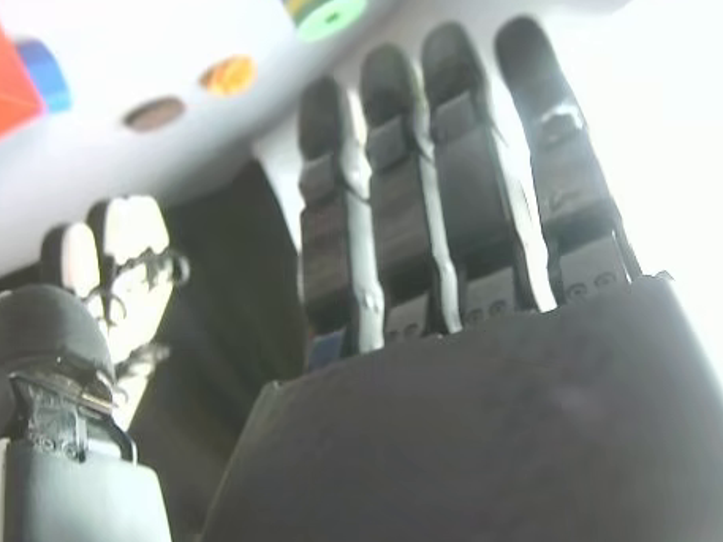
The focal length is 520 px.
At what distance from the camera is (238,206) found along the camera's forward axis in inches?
32.49

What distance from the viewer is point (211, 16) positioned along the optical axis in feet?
0.995

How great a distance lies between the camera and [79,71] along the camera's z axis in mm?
293

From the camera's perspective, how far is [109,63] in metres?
0.300

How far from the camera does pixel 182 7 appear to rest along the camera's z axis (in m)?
0.280

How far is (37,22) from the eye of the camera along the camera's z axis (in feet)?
0.767

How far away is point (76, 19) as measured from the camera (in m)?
0.246

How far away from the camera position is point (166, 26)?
0.291 m
